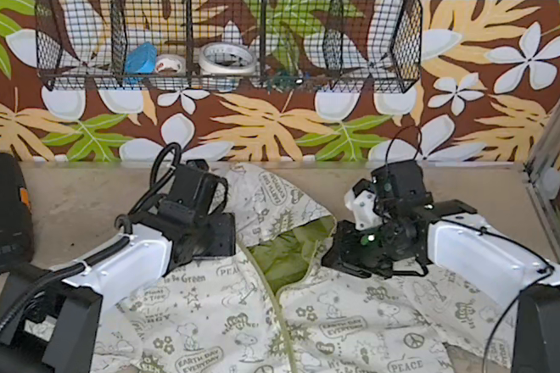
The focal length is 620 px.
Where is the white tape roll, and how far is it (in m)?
(216, 58), 1.007 m
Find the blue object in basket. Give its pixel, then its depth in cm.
(142, 59), 94.0 cm
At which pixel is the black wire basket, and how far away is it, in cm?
(271, 22), 99.5 cm
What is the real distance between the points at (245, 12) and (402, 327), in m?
0.558
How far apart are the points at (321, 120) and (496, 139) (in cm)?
36.0
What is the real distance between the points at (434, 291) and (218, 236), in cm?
39.5
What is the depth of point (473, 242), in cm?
66.5
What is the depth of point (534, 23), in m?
1.028
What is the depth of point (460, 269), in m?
0.685
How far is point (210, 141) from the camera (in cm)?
124.4
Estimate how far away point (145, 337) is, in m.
0.975
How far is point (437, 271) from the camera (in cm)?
107.2
